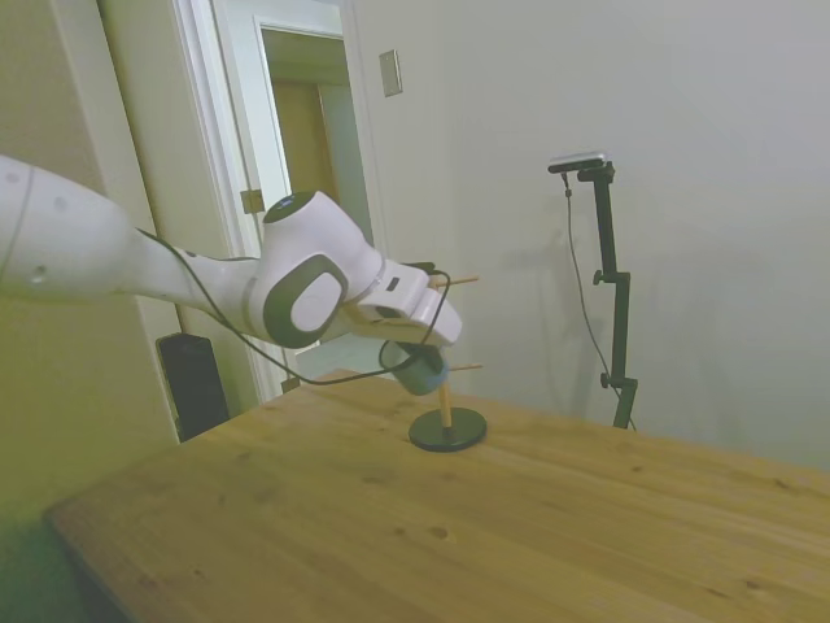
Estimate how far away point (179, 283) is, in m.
0.572
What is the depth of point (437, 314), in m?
0.627
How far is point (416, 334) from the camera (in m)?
0.669
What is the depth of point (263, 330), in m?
0.542
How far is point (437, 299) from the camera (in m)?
0.631
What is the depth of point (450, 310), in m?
0.643
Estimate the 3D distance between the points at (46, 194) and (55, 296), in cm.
8.1
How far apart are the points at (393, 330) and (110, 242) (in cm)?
36.0
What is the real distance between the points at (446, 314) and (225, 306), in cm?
26.7
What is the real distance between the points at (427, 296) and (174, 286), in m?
0.291
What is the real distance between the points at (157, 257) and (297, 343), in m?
0.175
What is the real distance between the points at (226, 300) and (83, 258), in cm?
19.8
